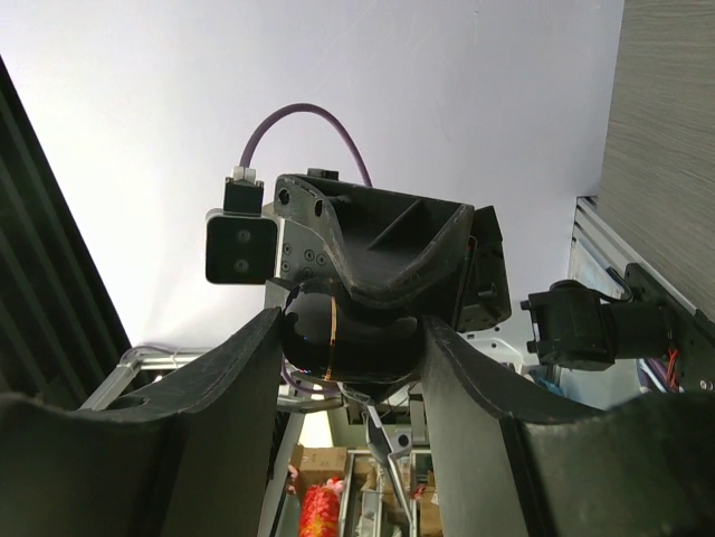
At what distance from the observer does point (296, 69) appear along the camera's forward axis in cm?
66.4

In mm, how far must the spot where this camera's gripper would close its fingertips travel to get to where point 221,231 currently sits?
138

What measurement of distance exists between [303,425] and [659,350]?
4.69 m

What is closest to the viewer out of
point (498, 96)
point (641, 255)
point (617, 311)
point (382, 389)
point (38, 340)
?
point (382, 389)

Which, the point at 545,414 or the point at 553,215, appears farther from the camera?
the point at 553,215

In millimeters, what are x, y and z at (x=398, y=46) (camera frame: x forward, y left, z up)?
(637, -57, 324)

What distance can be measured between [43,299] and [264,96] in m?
2.01

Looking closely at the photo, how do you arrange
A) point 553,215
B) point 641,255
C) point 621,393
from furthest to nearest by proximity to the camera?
point 553,215
point 621,393
point 641,255

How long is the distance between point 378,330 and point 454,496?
0.170 feet

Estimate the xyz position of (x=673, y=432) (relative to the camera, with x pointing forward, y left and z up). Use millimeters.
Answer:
(34, -24, -13)

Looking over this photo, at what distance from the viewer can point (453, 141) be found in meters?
0.69

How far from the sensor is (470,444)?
0.08 m

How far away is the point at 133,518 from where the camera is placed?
0.182ft

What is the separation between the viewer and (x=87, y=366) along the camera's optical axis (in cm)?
237.7

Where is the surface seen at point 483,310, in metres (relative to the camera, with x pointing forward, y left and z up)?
(0.315, -0.089, -0.031)

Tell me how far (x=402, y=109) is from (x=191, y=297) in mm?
554

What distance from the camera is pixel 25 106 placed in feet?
2.40

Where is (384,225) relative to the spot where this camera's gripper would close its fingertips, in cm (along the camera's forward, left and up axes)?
(5.0, -1.4, 3.7)

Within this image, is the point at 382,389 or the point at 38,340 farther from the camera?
the point at 38,340

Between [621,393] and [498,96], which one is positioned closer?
[621,393]

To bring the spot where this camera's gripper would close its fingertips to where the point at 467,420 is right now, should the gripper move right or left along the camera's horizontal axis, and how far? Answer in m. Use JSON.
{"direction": "right", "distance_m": 0.023}

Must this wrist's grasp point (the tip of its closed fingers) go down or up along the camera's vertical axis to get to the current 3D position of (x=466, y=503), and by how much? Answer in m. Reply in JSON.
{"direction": "down", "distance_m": 0.027}

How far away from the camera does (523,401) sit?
0.234 ft

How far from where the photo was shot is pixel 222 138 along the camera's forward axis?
72.5 centimetres

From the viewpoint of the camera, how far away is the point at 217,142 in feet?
2.39

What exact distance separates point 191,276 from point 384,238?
77.7 cm

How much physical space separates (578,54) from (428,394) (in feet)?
2.18
